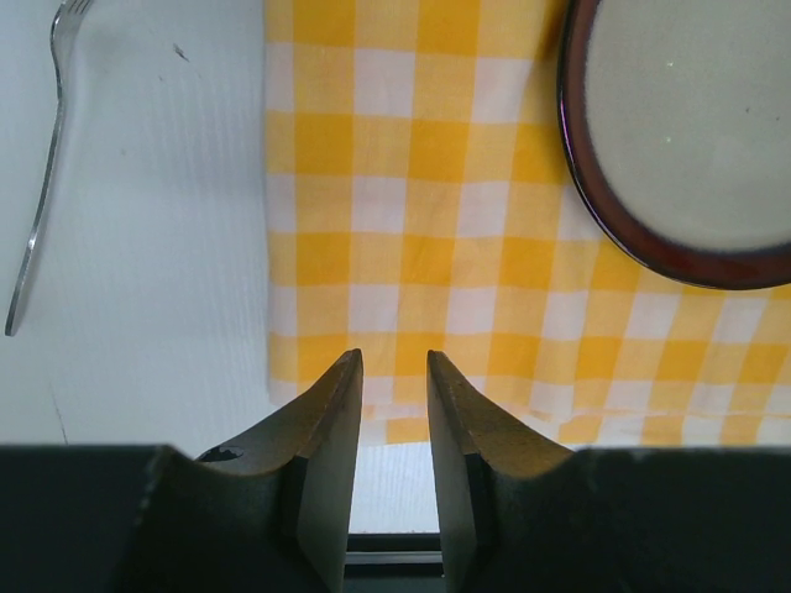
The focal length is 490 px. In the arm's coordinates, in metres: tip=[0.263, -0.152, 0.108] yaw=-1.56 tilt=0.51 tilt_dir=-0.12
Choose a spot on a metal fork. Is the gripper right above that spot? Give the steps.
Metal fork: pixel (64, 37)
Spot straight below the gripper: (381, 271)
Error right in the picture ≈ -0.124 m
Error up in the picture ≈ 0.099 m
Picture right, in the arm's axes = (cos(yaw), sin(yaw)) = (cos(-1.56), sin(-1.56)) = (0.011, -1.000)
Picture up, in the arm's axes = (-sin(yaw), cos(yaw)) = (1.000, 0.011)
Move = error right · picture right + error up · picture up = -0.124 · (0.011, -1.000) + 0.099 · (1.000, 0.011) = (0.098, 0.125) m
Target = tip + move = (0.263, -0.152) + (0.098, 0.125) = (0.361, -0.027) m
Length of the move = √(0.098² + 0.125²) = 0.159 m
Lined up (within 0.02 m)? 0.159 ≥ 0.02, so no
